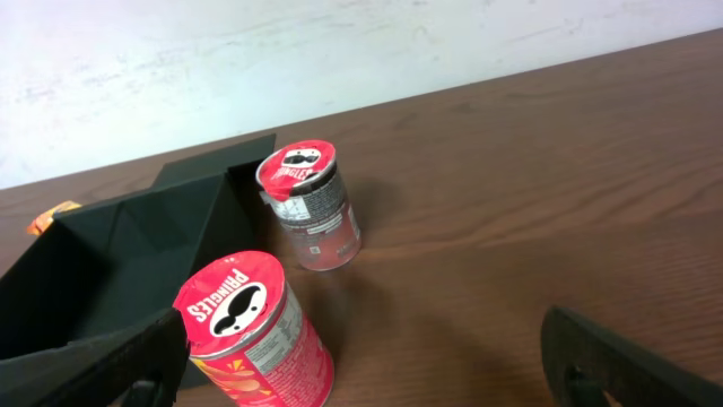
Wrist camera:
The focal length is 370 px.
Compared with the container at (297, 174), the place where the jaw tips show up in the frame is lower.
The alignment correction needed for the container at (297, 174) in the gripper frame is 0.049 meters left and 0.030 meters down.
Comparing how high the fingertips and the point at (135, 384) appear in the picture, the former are higher.
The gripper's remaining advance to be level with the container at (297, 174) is 0.201 meters.
